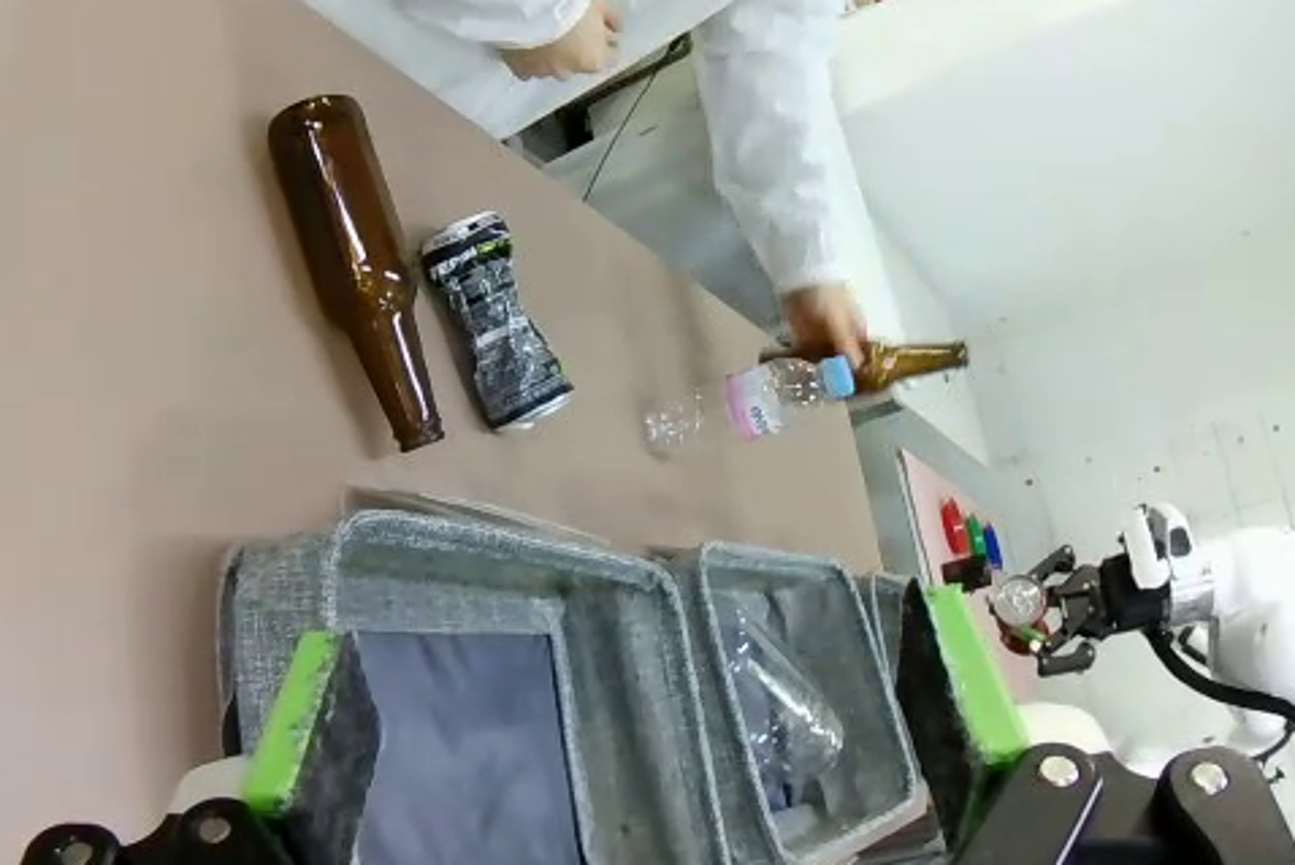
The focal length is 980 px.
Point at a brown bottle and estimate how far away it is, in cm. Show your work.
Pixel: (321, 147)
Edges: (304, 100), (419, 445)
Apparent size = √((419 - 304)² + (445 - 100)²) = 364 px
Physical size ≈ 19.2 cm
Depth = focal length × physical size / apparent size = 980 × 19.2 / 364 = 51.7 cm
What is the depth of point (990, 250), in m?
2.991
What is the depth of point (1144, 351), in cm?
303.0
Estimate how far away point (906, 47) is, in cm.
240.3
